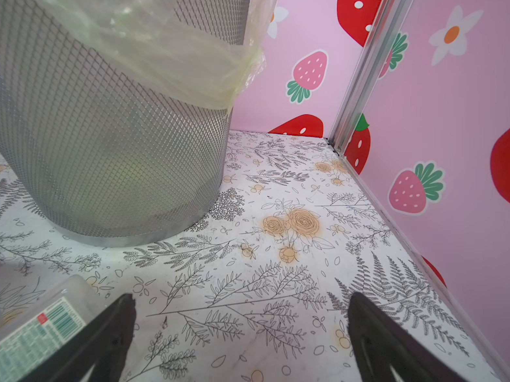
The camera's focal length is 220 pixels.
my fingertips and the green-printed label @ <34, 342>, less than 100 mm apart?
Nope
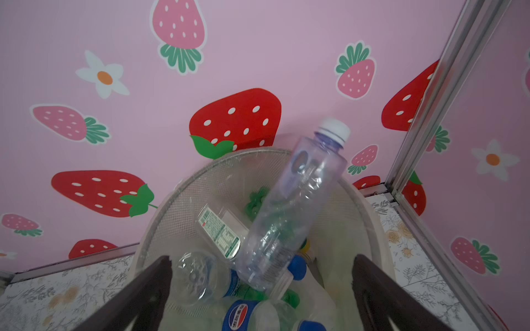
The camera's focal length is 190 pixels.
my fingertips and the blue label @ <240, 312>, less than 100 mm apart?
Nope
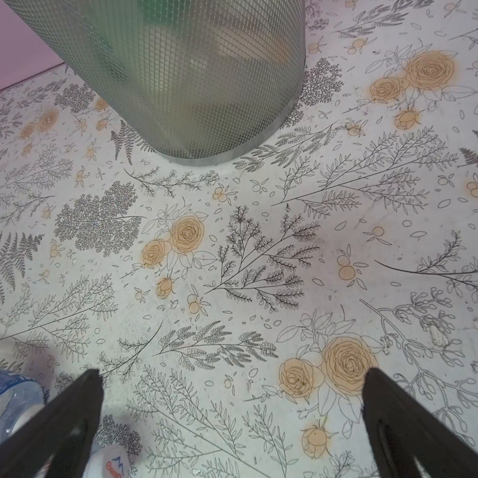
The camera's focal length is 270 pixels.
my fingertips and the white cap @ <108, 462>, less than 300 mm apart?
Yep
